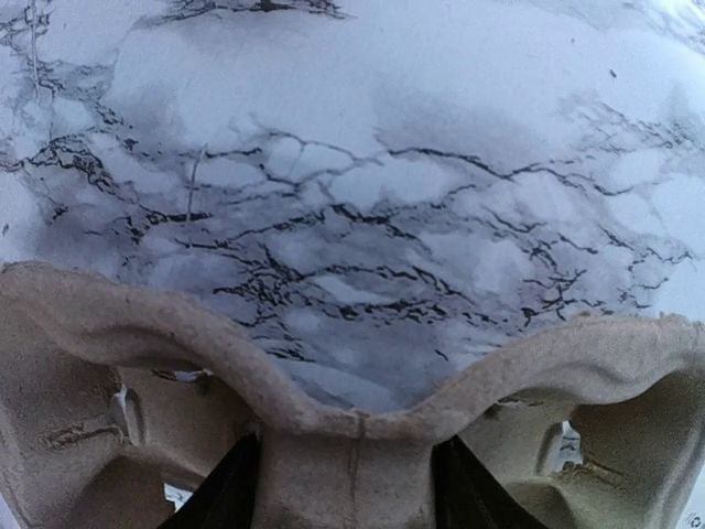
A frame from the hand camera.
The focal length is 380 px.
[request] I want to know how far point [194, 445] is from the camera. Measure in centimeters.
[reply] 9.8
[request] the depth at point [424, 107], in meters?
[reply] 0.102
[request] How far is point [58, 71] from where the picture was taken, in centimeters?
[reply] 10.2
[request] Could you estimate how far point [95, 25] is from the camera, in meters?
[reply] 0.101
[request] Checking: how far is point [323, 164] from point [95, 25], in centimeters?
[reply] 10.5
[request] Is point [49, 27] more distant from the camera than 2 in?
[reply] yes
